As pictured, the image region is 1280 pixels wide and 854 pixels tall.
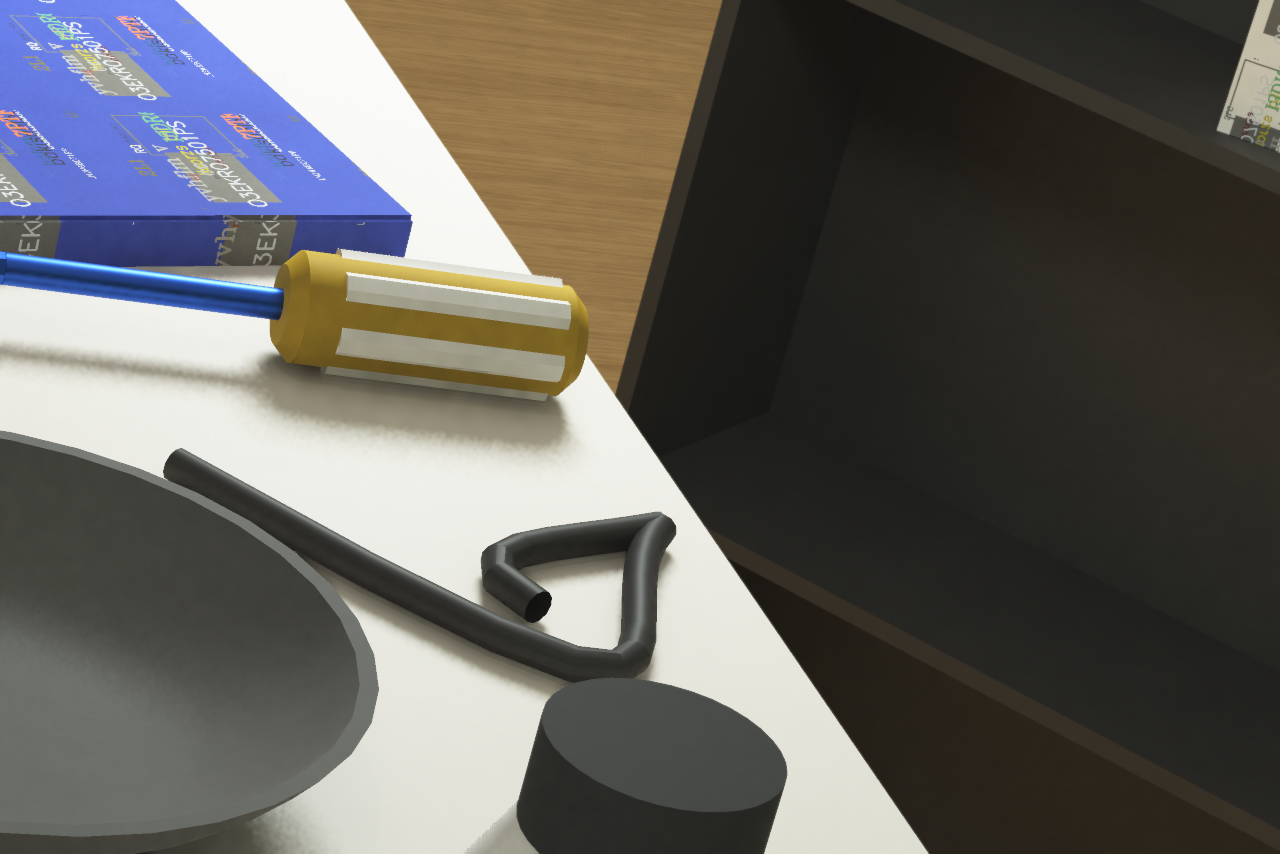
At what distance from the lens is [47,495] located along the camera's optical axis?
25.49 inches

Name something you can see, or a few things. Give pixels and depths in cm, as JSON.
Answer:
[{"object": "screwdriver", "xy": [372, 316], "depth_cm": 74.7}]

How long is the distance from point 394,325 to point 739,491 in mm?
1288

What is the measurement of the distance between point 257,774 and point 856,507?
1.465 metres

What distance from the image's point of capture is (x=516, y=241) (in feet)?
10.102

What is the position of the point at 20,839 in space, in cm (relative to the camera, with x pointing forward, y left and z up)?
(54.5, 8.4, -5.6)

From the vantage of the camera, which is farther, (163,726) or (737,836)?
(163,726)

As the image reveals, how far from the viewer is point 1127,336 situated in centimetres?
200.5

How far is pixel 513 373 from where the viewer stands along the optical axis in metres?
0.758

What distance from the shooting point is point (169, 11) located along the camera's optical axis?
0.884 meters

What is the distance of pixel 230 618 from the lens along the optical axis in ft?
2.077

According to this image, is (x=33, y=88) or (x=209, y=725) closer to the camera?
(x=209, y=725)

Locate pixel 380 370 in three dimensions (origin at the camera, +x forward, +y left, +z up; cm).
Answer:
(75.5, 4.9, 1.1)

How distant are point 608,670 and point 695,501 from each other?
1.340 meters

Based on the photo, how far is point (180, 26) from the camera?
2.879 feet

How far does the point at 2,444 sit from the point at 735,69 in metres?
1.304

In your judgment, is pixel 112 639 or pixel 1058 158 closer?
pixel 112 639

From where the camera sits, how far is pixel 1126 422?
6.613 feet
